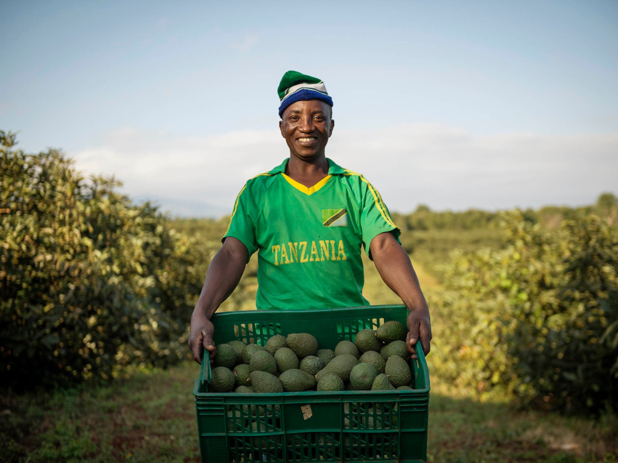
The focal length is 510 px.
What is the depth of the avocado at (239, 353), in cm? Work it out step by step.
Edge pixels: (237, 340), (237, 364)
Physical span ≈ 10.2 cm
Apparent span = 364 - 340 = 24 px
Depth = focal length · physical span / apparent span = 510 · 10.2 / 24 = 216.8 cm
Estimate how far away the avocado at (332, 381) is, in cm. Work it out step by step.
Edge pixels: (317, 383), (343, 383)
Physical span ≈ 9.9 cm
Apparent span = 343 - 317 = 26 px
Depth = focal length · physical span / apparent span = 510 · 9.9 / 26 = 194.2 cm
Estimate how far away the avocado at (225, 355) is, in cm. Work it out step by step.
Edge pixels: (225, 343), (225, 367)
Physical span ≈ 9.5 cm
Apparent span = 367 - 343 = 24 px
Depth = focal length · physical span / apparent span = 510 · 9.5 / 24 = 201.9 cm
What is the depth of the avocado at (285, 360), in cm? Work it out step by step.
Edge pixels: (283, 347), (289, 369)
Physical span ≈ 9.5 cm
Apparent span = √((289 - 283)² + (369 - 347)²) = 23 px
Depth = focal length · physical span / apparent span = 510 · 9.5 / 23 = 210.7 cm
